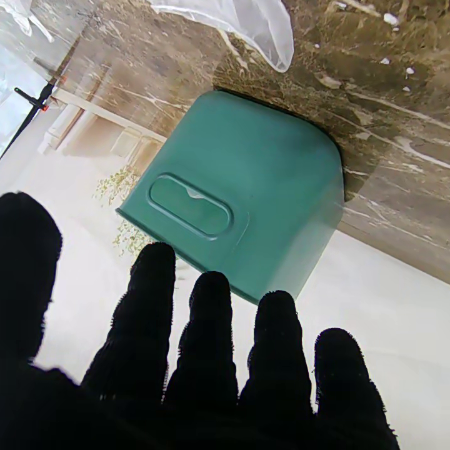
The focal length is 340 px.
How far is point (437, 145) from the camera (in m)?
0.21
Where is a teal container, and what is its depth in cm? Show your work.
Location: (235, 197)
Endpoints: (196, 268), (300, 119)
Apparent size = sqrt((300 - 196)^2 + (268 - 119)^2) = 182 px
True size ≈ 14.5 cm
Distance from the camera = focal length * true size / apparent size = 340 * 14.5 / 182 = 27.1 cm
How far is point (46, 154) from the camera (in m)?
1.02
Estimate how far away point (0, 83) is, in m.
1.86
